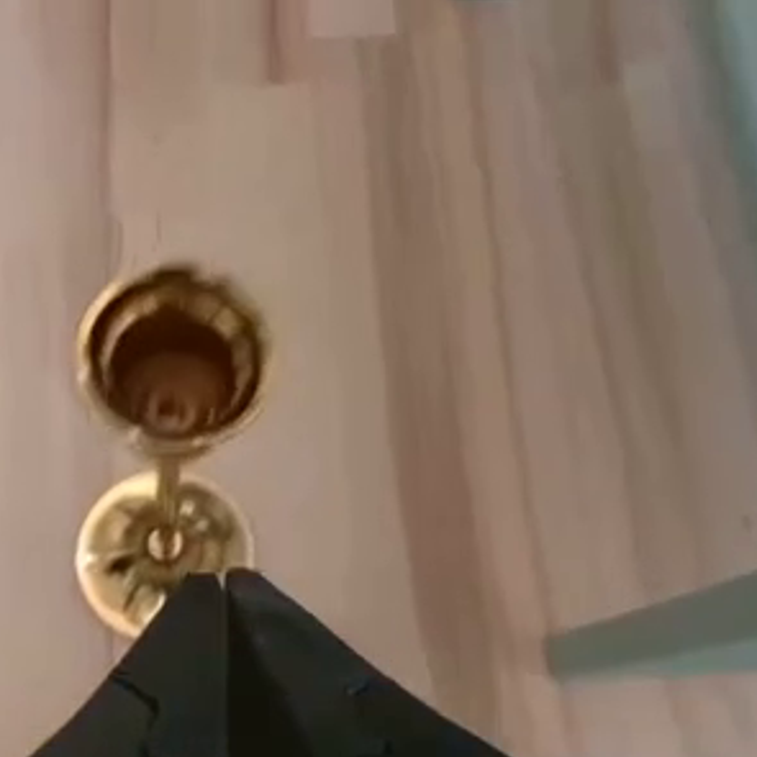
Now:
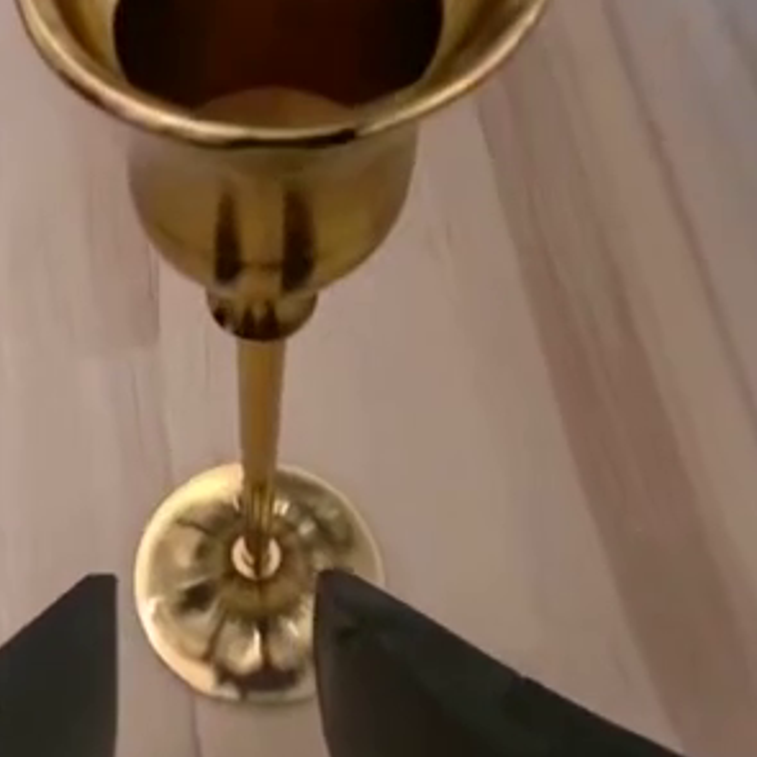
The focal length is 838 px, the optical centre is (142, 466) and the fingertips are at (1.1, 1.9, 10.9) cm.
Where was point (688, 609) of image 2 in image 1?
[457, 603]
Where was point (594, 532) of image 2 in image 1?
[402, 543]
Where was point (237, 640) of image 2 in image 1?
[147, 599]
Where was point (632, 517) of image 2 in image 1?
[430, 538]
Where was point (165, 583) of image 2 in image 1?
[100, 551]
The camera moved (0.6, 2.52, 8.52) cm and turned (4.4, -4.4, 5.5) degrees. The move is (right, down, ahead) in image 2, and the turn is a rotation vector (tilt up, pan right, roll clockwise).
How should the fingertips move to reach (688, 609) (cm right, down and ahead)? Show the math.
In image 1: (457, 603)
Lens distortion: small
Corrected for the turn = (457, 603) rotated by (-4.4, 4.4, -5.5) degrees = (554, 640)
Parallax in x = 554 - 688 = -134 px
Pixels from centre = 554 - 142 = 412 px
Depth = (focal length * move right - pixels from centre * move ahead) / parallax = (838 * 0.6 - 412 * 8.52) / (-134) = (502.8 - 3510.24) / (-134) = -3007.44 / (-134) = 22.4 cm
Right of the camera: about 14.8 cm
Down from the camera: about 3.9 cm
From the fingertips = (right, down, depth) - fingertips = (14.8, 3.9, 22.4) - (1.1, 1.9, 10.9) = (13.7, 2.0, 11.5) cm
Between the fingers? no
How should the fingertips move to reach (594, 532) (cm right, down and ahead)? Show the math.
In image 1: (402, 543)
Lens distortion: small
Corrected for the turn = (402, 543) rotated by (-4.4, 4.4, -5.5) degrees = (487, 582)
Parallax in x = 487 - 594 = -107 px
Pixels from centre = 487 - 142 = 345 px
Depth = (focal length * move right - pixels from centre * move ahead) / parallax = (838 * 0.6 - 345 * 8.52) / (-107) = (502.8 - 2939.4) / (-107) = -2436.6 / (-107) = 22.8 cm
Right of the camera = (x - centre x) * depth / focal length = (594 - 142) * 22.8 / 838 = 12.3 cm
Down from the camera = (y - centre y) * depth / focal length = (532 - 466) * 22.8 / 838 = 1.8 cm
From the fingertips = (right, down, depth) - fingertips = (12.3, 1.8, 22.8) - (1.1, 1.9, 10.9) = (11.2, -0.1, 11.9) cm
Between the fingers? no
